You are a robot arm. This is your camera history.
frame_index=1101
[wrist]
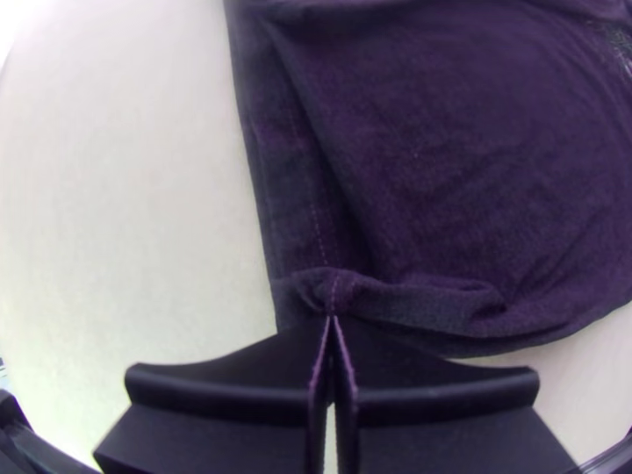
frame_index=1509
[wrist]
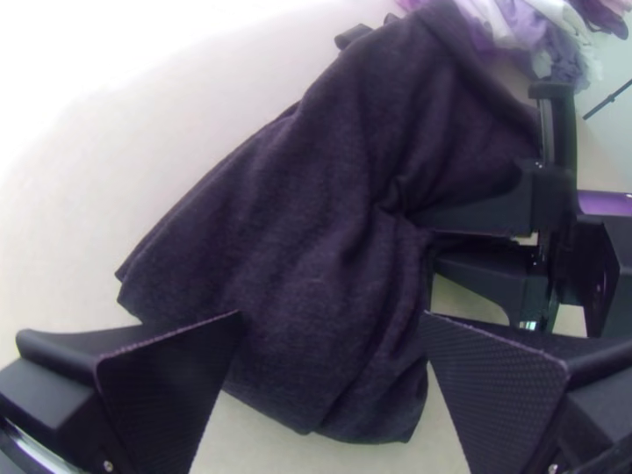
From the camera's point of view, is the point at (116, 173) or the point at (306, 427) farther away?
The point at (116, 173) is the farther one.

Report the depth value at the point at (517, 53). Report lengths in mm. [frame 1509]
Depth: 302 millimetres.

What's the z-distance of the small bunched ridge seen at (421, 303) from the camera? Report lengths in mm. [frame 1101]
I'd say 126 millimetres.

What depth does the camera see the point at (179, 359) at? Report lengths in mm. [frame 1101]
Maybe 134 millimetres.

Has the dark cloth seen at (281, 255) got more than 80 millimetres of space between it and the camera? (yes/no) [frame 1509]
yes

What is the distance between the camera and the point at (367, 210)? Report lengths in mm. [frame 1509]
The point at (367, 210) sits about 130 millimetres away.

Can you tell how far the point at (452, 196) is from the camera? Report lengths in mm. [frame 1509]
Maybe 147 millimetres.

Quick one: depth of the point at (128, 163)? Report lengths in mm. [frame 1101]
Around 139 millimetres.

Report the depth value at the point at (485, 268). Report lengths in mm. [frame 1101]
Looks like 139 millimetres.

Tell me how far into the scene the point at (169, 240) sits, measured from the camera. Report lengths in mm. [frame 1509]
Depth: 116 millimetres.

